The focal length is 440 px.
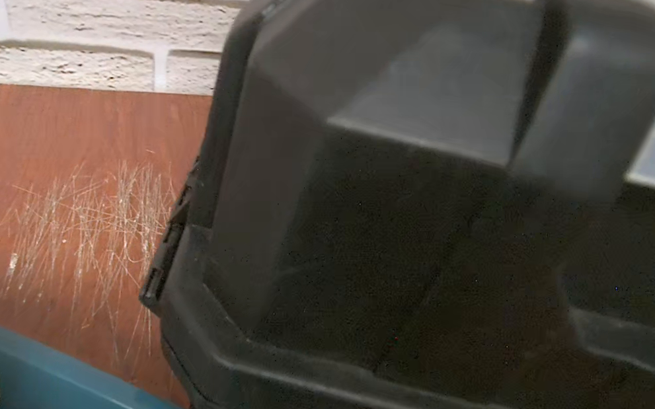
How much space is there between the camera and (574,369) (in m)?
0.10

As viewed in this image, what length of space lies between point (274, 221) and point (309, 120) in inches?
0.76

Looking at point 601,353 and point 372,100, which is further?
point 601,353

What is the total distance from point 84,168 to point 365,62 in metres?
0.27

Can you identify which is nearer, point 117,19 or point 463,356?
point 463,356

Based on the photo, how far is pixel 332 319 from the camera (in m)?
0.09

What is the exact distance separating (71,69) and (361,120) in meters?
0.40

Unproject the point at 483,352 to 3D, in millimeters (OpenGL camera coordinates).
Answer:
(31, -29, -97)

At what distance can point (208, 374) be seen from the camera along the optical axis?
0.09 metres

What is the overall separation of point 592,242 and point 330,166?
0.168ft

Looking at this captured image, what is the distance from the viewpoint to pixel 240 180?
0.09 m

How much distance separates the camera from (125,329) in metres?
0.21

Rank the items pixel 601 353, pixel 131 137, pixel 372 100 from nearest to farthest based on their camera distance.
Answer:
pixel 372 100, pixel 601 353, pixel 131 137

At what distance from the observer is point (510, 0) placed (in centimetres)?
8.4

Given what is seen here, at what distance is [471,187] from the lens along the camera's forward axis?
0.265 ft

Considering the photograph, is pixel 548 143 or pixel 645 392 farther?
pixel 645 392

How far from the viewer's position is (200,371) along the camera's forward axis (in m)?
0.10

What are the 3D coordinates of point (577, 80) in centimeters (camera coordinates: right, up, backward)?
(3.5, 1.6, -7.9)

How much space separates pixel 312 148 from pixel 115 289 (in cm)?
19.2

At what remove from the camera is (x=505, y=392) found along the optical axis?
0.338 ft

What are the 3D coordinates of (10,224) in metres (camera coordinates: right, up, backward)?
(-0.189, -0.009, -0.233)

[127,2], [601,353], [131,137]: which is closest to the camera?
[601,353]
